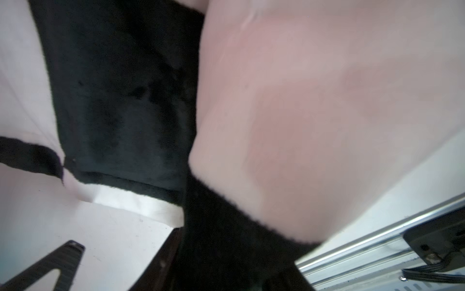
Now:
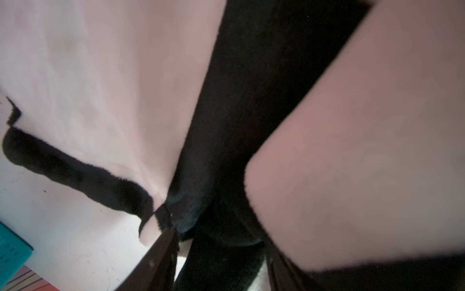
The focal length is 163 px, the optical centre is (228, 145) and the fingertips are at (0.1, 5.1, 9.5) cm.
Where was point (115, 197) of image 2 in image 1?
[29, 161]
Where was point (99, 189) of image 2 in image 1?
[14, 156]
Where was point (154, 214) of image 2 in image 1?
[64, 168]
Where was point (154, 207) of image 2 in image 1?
[61, 162]
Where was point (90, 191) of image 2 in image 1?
[8, 159]
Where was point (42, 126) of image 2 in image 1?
out of view
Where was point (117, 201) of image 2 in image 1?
[31, 163]
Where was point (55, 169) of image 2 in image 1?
out of view
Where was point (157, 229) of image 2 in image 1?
[73, 178]
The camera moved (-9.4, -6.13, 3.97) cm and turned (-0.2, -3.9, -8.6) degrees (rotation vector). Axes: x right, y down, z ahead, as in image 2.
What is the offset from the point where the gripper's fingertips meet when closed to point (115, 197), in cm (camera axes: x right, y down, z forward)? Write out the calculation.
Match in image 1: (29, 161)
Lens distortion: small
With the camera's turn undone = (29, 161) rotated by (0.2, 3.9, 8.6) degrees = (54, 132)
Parallax in y = 132 - 197 = -65 px
Pixels from centre = 132 - 145 = -13 px
Depth = (focal length × move down - pixels from centre × move ahead) / parallax = (163 × (-6.13) - (-13) × 3.97) / (-65) = (-999.19 - (-51.61)) / (-65) = -947.58 / (-65) = 14.6 cm
Right of the camera ≈ -10.1 cm
Down from the camera ≈ 4.4 cm
Offset = (right, down, depth) - fingertips = (-10.1, 4.4, 14.6) - (0.1, 5.1, 9.5) = (-10.2, -0.7, 5.1) cm
If I closed now, would that point be between the fingertips? no
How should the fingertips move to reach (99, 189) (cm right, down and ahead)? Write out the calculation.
Match in image 1: (14, 156)
Lens distortion: small
With the camera's turn undone = (14, 156) rotated by (0.2, 3.9, 8.6) degrees = (42, 126)
Parallax in y = 126 - 189 = -63 px
Pixels from centre = 126 - 145 = -19 px
Depth = (focal length × move down - pixels from centre × move ahead) / parallax = (163 × (-6.13) - (-19) × 3.97) / (-63) = (-999.19 - (-75.43)) / (-63) = -923.76 / (-63) = 14.7 cm
Right of the camera ≈ -11.6 cm
Down from the camera ≈ 3.7 cm
Offset = (right, down, depth) - fingertips = (-11.6, 3.7, 14.7) - (0.1, 5.1, 9.5) = (-11.7, -1.4, 5.2) cm
If I closed now, would that point be between the fingertips? no
